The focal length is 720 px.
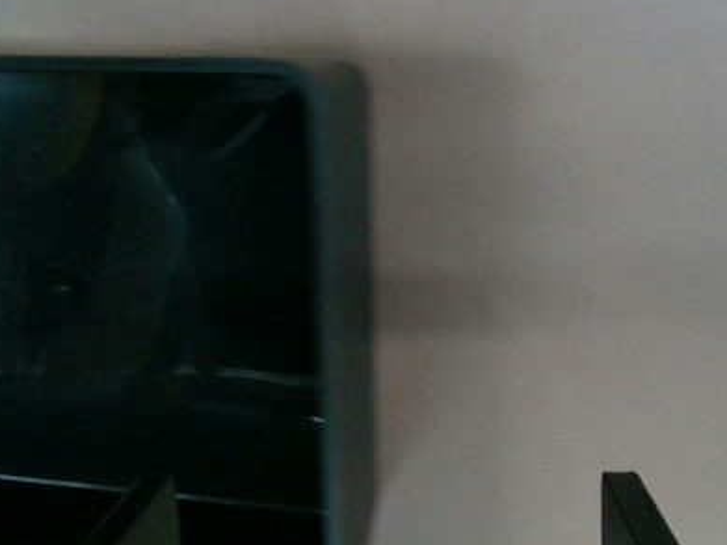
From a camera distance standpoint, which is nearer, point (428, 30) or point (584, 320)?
point (428, 30)

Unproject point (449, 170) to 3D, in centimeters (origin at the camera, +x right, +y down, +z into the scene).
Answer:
(3.5, -4.2, 29.2)

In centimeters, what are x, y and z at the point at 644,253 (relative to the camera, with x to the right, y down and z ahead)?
(11.5, -0.8, 28.5)

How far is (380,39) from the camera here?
0.279 meters

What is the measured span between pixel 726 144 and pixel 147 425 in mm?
285

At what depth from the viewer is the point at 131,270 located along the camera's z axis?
329mm

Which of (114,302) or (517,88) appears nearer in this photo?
(517,88)

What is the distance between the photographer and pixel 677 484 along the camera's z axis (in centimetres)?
31.9

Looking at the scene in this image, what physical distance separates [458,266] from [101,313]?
0.536ft

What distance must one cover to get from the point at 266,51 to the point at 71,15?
0.280ft

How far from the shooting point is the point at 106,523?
0.136 m

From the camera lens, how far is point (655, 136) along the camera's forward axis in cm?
26.7

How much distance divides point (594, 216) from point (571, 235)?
1.2 cm

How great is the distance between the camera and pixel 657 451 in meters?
0.315

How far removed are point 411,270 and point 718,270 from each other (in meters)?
0.127

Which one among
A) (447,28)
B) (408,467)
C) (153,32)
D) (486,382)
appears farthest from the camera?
(408,467)

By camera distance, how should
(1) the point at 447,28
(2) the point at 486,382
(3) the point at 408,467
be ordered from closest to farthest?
(1) the point at 447,28, (2) the point at 486,382, (3) the point at 408,467

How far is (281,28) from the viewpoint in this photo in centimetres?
28.6

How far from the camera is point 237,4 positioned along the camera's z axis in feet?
0.941

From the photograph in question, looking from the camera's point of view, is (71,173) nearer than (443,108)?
No

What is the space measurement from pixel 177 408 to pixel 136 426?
25 millimetres

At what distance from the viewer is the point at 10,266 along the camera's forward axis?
13.49 inches

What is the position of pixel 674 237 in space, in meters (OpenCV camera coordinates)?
(0.126, -0.014, 0.279)
